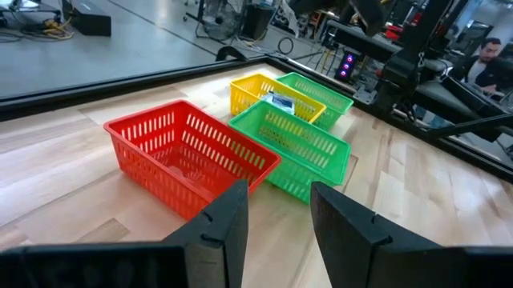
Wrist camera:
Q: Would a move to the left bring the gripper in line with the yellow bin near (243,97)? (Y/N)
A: Y.
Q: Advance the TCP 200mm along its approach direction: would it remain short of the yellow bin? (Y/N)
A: Y.
